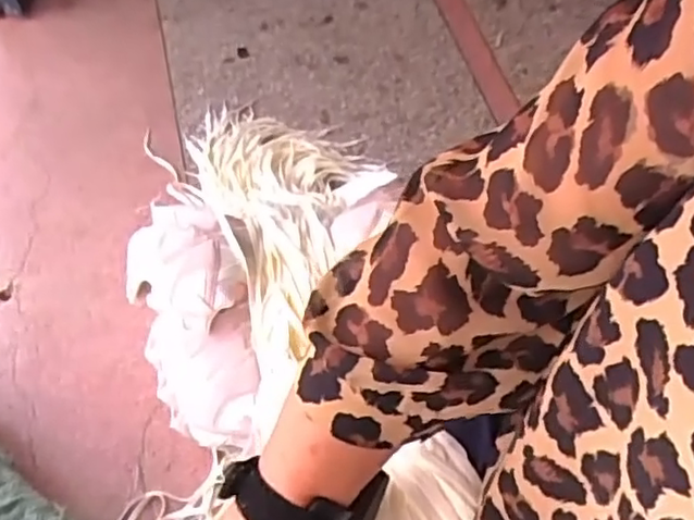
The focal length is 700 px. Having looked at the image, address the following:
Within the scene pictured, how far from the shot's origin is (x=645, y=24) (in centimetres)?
22.6

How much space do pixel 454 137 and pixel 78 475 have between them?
0.798 metres

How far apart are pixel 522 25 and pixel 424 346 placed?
1284 millimetres

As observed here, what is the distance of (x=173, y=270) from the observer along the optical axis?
80.6 centimetres

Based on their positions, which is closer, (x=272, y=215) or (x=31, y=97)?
(x=272, y=215)

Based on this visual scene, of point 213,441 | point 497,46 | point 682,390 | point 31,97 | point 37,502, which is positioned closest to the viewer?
point 682,390

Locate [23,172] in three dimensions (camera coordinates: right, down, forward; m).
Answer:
(-0.531, -0.144, 1.147)

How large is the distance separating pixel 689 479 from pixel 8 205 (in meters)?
1.109

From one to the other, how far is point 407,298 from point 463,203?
49mm

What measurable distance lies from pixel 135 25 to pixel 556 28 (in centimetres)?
86.8

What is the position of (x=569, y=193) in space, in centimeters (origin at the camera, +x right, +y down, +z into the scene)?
(8.1, -2.4, 25.5)

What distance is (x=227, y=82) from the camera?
1301mm

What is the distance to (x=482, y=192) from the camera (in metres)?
0.289

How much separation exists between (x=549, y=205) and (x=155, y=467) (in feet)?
2.515

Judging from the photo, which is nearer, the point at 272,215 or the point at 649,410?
the point at 649,410

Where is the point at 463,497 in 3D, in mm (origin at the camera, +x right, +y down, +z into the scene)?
(68, 138, 407)

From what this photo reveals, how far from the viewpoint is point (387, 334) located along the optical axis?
1.012 feet

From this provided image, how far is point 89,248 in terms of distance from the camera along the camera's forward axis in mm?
1078

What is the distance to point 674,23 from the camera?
211 mm

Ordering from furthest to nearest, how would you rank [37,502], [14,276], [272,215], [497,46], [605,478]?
[497,46], [14,276], [272,215], [37,502], [605,478]

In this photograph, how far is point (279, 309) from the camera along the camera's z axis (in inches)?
30.90

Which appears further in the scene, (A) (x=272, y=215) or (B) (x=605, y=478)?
(A) (x=272, y=215)

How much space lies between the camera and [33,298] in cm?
102.3
